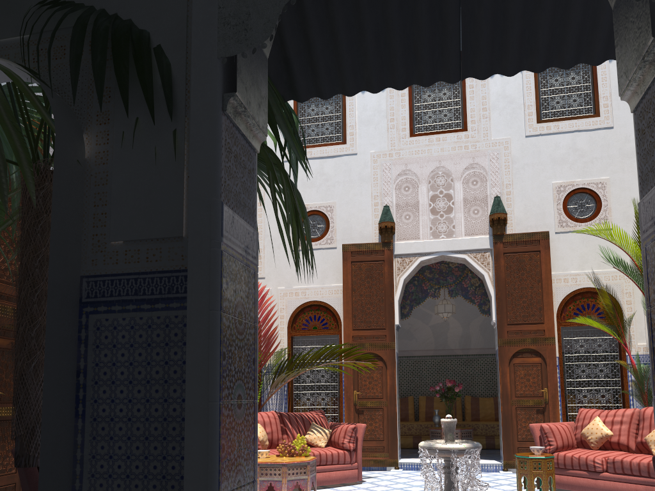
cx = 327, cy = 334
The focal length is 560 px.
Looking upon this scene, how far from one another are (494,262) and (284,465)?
334 cm

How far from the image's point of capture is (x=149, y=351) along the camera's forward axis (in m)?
1.76

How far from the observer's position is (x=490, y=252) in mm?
6109

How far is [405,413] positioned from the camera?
26.7 feet

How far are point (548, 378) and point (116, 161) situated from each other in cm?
504

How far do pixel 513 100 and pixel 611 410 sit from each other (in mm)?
3577

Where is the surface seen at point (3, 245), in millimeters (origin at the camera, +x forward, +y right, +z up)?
(3572, -2065, 562)

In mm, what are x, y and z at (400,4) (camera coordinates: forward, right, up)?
(2166, 281, 1275)

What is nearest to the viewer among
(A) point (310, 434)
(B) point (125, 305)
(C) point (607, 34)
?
(B) point (125, 305)

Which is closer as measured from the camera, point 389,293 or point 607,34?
point 607,34

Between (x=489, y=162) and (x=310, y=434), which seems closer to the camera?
(x=310, y=434)

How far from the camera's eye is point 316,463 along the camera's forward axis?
497cm

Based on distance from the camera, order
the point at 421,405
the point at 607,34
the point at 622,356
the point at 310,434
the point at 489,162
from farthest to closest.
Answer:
1. the point at 421,405
2. the point at 489,162
3. the point at 622,356
4. the point at 310,434
5. the point at 607,34

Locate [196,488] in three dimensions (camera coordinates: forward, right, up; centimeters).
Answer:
(137, -32, -38)

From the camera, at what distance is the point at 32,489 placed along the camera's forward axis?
7.99ft

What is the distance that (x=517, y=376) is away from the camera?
5.86 metres

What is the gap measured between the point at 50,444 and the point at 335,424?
12.8 feet

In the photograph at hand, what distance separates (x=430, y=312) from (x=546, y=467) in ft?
14.3

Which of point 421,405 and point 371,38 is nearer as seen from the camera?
point 371,38

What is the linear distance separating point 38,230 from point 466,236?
4801 mm

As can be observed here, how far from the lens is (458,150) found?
6.31m

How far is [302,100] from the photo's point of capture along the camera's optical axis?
99.1 inches

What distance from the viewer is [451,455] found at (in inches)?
136
